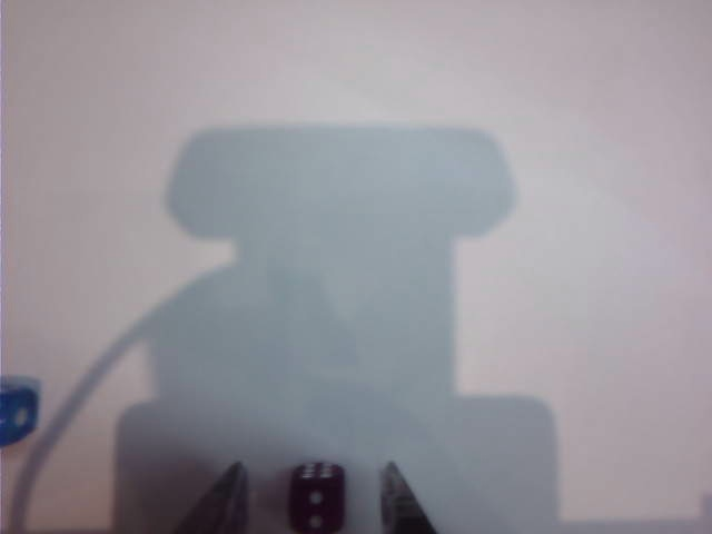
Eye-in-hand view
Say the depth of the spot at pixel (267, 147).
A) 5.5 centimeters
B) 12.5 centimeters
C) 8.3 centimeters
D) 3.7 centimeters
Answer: B
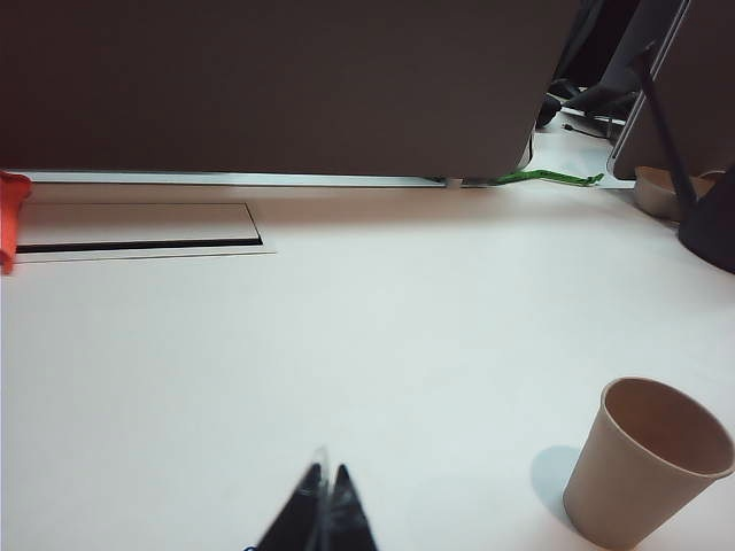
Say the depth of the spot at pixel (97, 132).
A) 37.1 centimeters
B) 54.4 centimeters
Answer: B
